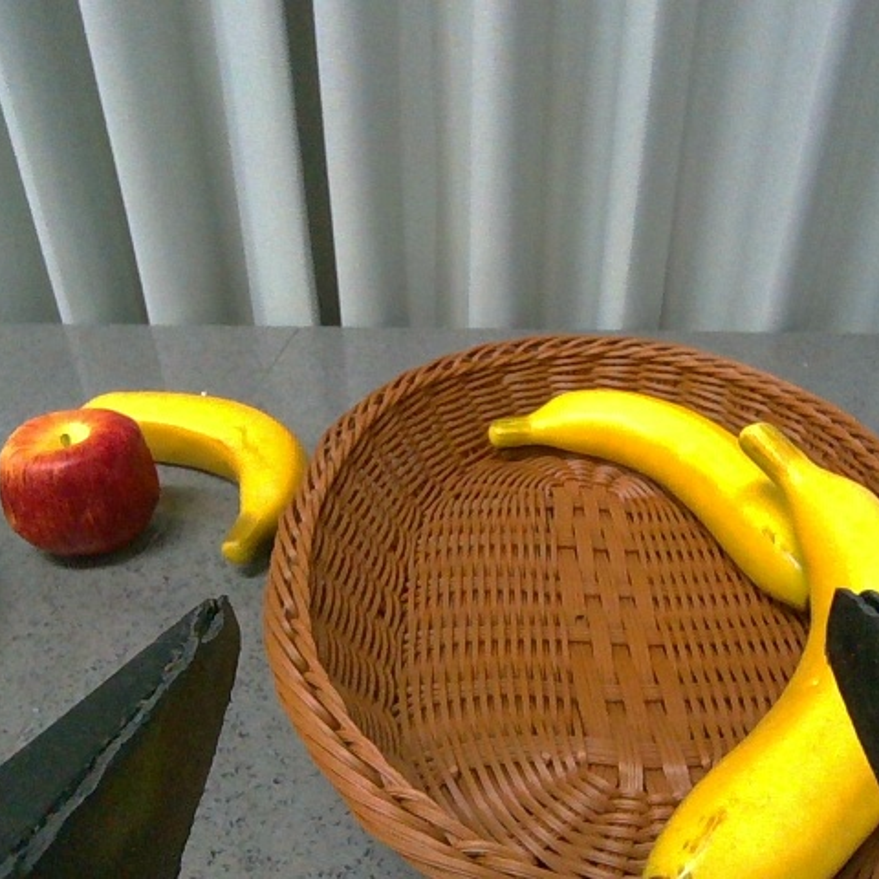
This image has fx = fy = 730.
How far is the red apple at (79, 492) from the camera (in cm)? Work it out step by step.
True size ≈ 7.0 cm
Edges: (71, 411), (85, 553)
Apparent size = √((85 − 71)² + (553 − 411)²) = 143 px
Depth = focal length × true size ÷ apparent size = 730 × 7.0 ÷ 143 = 35.7 cm
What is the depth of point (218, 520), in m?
0.388
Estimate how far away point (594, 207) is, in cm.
61.0
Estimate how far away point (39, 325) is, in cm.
64.9
